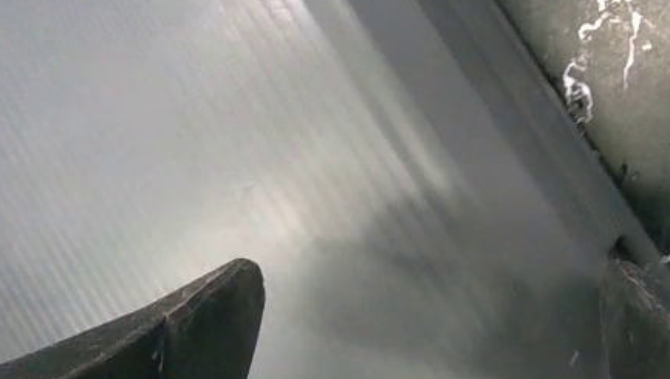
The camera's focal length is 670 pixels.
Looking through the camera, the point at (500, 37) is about 0.200 metres away.
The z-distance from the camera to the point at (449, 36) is 0.164 metres.
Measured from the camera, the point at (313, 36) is 0.166 metres away.
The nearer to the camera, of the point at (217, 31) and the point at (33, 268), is the point at (217, 31).
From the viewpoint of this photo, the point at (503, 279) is 0.149 metres away.
